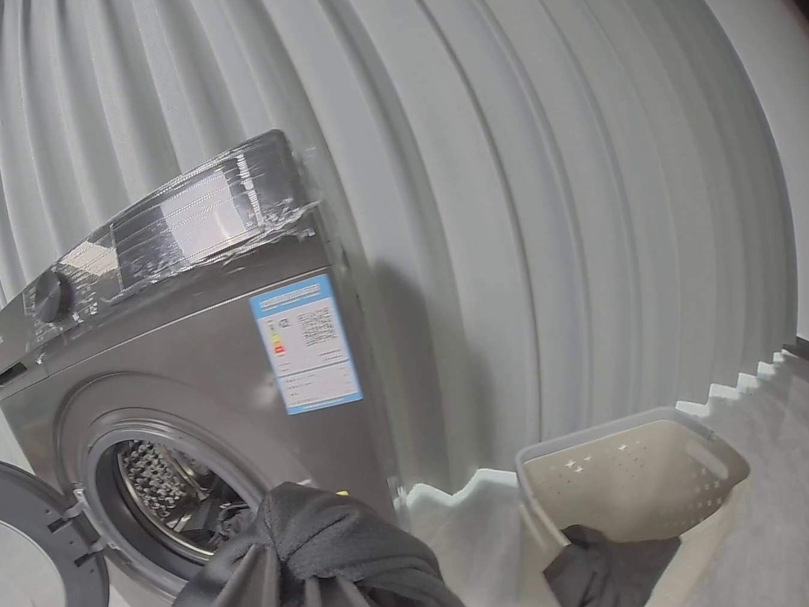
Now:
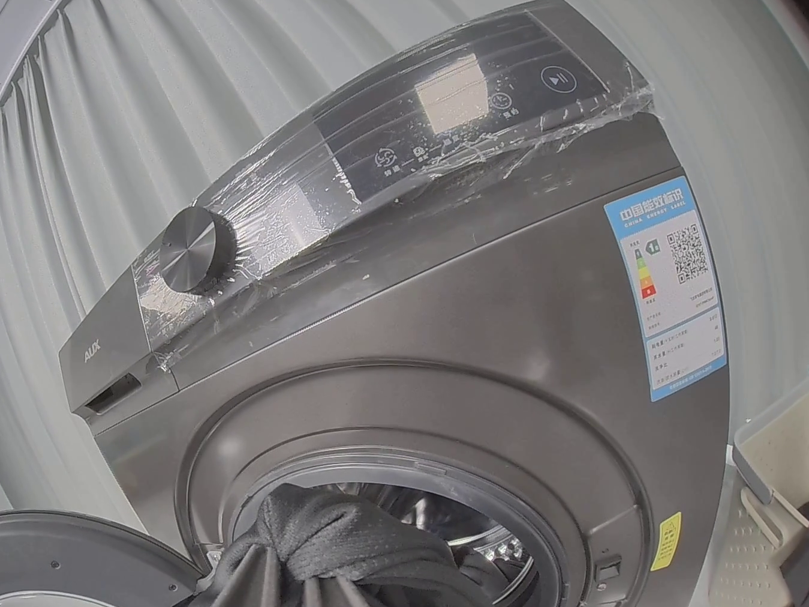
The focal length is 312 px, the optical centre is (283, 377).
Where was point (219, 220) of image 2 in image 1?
[65, 280]
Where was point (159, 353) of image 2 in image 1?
[37, 352]
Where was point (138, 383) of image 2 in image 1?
[25, 369]
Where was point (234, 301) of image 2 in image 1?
[72, 330]
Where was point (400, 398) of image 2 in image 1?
[156, 393]
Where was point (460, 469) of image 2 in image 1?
[193, 438]
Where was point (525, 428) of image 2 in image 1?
[220, 419]
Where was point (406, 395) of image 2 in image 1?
[159, 392]
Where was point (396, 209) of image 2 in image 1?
[142, 294]
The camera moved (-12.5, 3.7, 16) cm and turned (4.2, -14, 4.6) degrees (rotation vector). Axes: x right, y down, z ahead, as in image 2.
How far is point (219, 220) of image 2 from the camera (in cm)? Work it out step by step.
Same point in image 1: (65, 280)
Lens distortion: too large to triangulate
Depth ≈ 18.9 cm
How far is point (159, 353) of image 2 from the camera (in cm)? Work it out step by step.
Same point in image 1: (37, 352)
Lens distortion: too large to triangulate
Depth ≈ 25.0 cm
